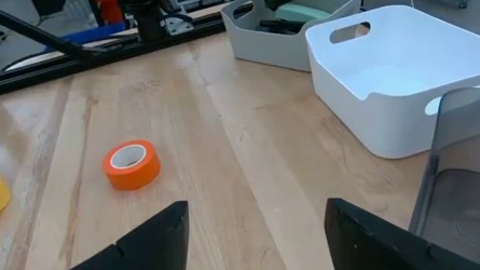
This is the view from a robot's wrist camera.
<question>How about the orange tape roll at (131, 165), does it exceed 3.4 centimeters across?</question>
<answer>Yep.</answer>
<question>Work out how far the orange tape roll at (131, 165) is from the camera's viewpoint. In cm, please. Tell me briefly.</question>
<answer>The orange tape roll at (131, 165) is at a depth of 38.3 centimeters.</answer>
